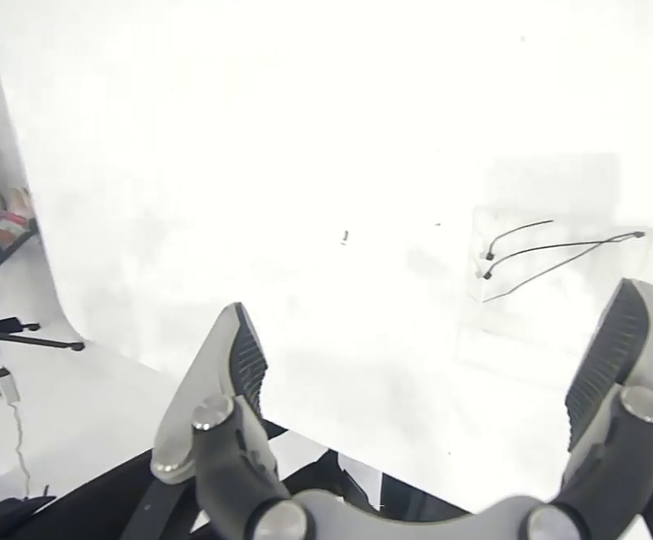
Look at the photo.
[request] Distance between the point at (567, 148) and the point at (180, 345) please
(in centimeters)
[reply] 42.9
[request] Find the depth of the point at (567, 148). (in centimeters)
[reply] 16.8
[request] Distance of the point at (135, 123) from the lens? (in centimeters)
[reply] 39.8
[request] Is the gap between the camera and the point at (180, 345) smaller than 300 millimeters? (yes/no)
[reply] no
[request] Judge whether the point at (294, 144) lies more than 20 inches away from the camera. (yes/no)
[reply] no
